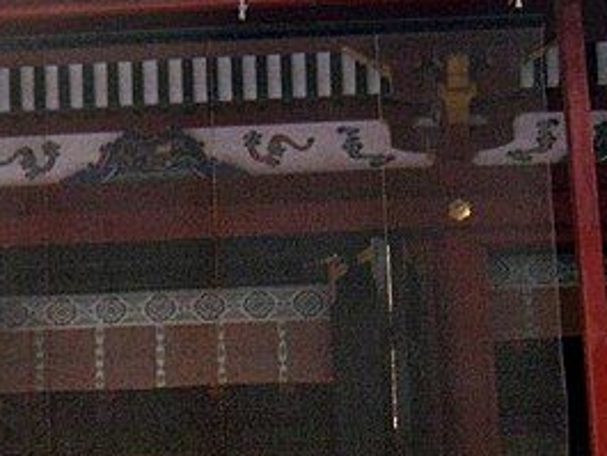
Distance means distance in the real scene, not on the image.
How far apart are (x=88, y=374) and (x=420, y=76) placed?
7.96 feet

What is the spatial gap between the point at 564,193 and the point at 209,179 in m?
1.95

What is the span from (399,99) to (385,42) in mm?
436

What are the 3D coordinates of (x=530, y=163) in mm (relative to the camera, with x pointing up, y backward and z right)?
(314, -8547, 1116)

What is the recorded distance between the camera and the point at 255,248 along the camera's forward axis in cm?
924

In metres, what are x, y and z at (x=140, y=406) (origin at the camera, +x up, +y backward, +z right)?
(-1.01, -9.55, -0.91)

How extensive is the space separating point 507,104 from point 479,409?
1518mm

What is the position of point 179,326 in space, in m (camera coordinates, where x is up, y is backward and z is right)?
(-0.54, -9.27, -0.67)

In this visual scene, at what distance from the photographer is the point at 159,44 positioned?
8.43 m

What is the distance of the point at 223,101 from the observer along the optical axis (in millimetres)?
9316

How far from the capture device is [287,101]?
9.34m

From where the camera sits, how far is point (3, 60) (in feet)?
28.3

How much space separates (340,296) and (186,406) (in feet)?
3.44

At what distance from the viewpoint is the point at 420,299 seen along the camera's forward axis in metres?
8.93

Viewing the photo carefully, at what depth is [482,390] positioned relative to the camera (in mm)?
8494

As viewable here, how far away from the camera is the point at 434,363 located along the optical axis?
8.78m

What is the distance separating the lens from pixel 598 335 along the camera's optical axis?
24.7 ft

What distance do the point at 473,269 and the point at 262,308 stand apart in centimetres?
116
